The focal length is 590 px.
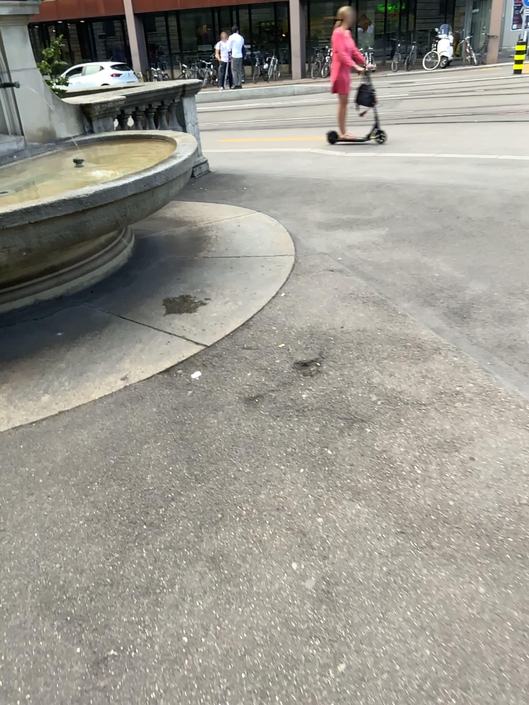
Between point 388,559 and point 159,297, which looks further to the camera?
point 159,297

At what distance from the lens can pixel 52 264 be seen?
3.84 meters

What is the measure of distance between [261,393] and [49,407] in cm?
100

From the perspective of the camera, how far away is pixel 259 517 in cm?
208

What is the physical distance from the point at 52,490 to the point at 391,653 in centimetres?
136

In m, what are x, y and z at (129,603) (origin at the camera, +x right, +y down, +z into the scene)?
(-0.41, 0.79, 1.79)

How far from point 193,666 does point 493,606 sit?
870 millimetres

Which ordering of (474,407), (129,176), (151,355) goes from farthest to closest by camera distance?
(129,176), (151,355), (474,407)

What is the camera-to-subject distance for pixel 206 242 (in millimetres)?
4777

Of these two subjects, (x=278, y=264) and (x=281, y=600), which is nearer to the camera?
(x=281, y=600)

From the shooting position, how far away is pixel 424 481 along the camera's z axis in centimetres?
218

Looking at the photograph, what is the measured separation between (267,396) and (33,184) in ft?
8.19

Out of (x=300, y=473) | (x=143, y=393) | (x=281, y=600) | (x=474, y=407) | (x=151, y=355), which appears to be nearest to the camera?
(x=281, y=600)

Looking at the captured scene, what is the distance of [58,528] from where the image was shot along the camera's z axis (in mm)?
2078

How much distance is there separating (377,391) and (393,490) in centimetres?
68

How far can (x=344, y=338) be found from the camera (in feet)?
10.7

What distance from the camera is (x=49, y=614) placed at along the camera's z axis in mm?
1775

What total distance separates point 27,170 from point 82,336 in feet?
6.11

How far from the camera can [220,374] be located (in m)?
2.98

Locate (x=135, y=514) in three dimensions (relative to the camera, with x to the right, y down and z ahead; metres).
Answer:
(-0.46, 0.61, 2.12)

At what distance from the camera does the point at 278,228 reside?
495 centimetres

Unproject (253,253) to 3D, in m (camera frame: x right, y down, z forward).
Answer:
(-0.08, -0.70, 4.53)

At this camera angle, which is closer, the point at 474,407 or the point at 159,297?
the point at 474,407
